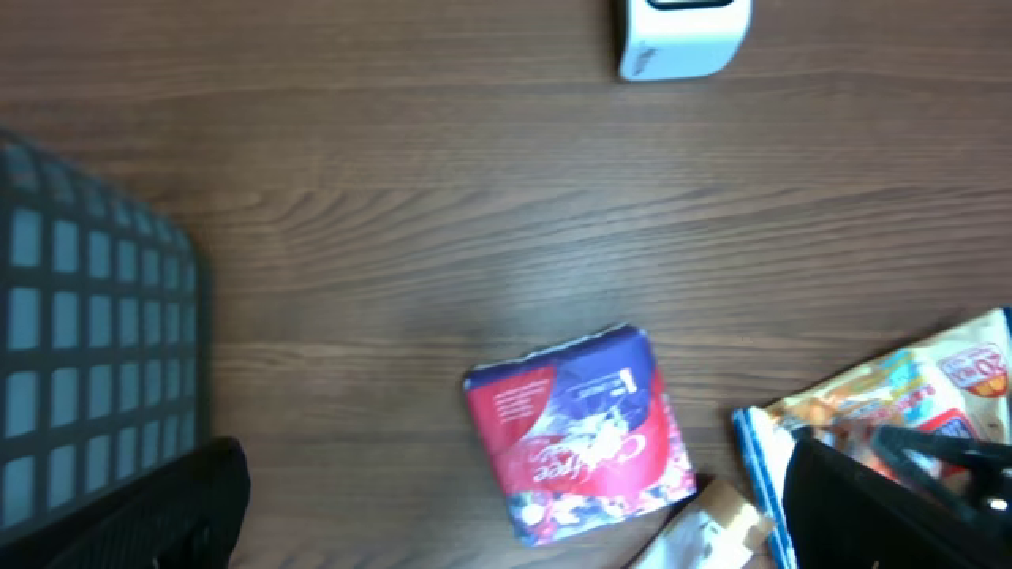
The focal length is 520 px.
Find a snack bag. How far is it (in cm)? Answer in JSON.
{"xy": [571, 408], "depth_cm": 35.0}
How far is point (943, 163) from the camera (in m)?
0.43
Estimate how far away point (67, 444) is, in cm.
24.0
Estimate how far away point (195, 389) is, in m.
0.37
